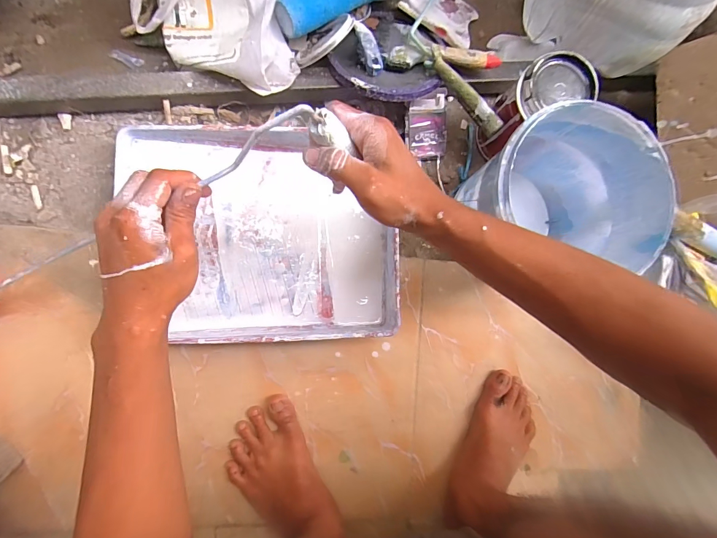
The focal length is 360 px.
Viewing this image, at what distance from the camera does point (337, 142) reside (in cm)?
29.3

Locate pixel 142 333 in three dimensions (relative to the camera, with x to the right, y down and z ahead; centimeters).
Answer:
(-17.5, 5.2, 28.9)

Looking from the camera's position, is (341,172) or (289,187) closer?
(341,172)

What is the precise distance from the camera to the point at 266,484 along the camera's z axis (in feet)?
1.588

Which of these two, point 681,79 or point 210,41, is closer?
point 210,41

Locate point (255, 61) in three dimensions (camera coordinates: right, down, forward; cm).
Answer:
(-13.0, -26.2, 45.4)

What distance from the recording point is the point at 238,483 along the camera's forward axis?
1.629 ft

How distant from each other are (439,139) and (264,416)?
0.495m

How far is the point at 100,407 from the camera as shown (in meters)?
0.286

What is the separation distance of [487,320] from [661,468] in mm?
380

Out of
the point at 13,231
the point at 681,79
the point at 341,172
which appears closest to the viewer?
the point at 341,172

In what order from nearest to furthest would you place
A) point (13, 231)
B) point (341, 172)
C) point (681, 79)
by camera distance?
1. point (341, 172)
2. point (13, 231)
3. point (681, 79)

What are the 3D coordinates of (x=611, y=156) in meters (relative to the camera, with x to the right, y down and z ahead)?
(0.323, -0.143, 0.458)

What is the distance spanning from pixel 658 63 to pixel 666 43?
70mm

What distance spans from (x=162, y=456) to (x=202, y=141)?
0.384 meters

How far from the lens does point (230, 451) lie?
51.1 centimetres

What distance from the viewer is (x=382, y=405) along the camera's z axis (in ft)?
1.792

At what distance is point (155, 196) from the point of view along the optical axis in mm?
288

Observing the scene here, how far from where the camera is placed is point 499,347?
0.579 meters

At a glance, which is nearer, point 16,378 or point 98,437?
point 98,437

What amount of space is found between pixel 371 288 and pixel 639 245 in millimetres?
344

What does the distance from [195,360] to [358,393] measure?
24.1 cm

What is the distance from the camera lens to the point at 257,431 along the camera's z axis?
1.666ft
